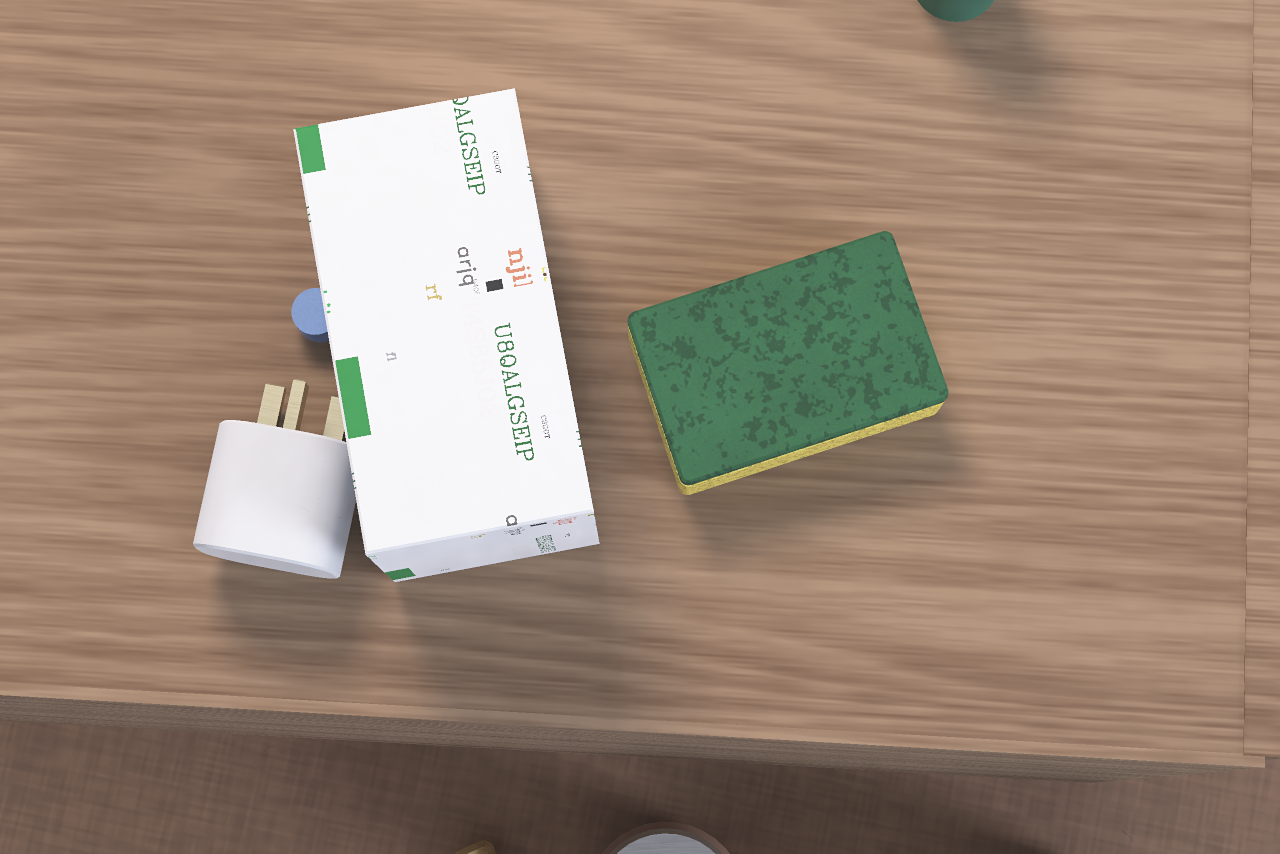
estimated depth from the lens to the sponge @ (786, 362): 29.3 in
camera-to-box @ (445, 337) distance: 27.3 in
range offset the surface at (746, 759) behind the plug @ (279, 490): 10.5 in
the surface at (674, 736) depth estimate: 30.6 in
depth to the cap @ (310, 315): 30.1 in
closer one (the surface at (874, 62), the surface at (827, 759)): the surface at (874, 62)
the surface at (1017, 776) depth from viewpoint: 39.9 in
